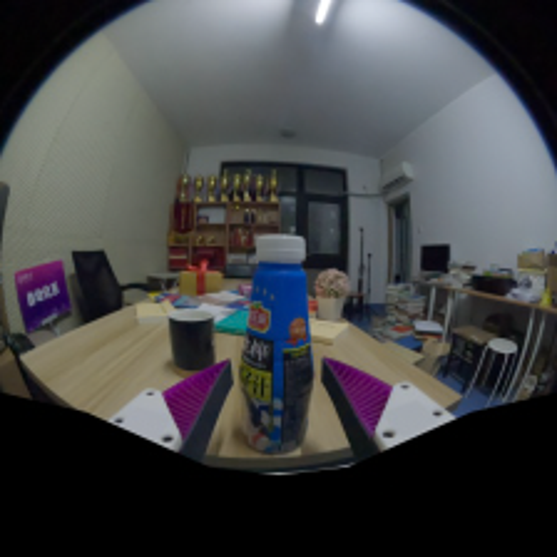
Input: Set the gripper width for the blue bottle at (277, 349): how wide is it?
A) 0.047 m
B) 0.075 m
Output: A
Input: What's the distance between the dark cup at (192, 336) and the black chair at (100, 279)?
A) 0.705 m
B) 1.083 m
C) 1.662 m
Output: C
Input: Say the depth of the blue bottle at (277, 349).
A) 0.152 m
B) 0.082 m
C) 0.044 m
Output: A
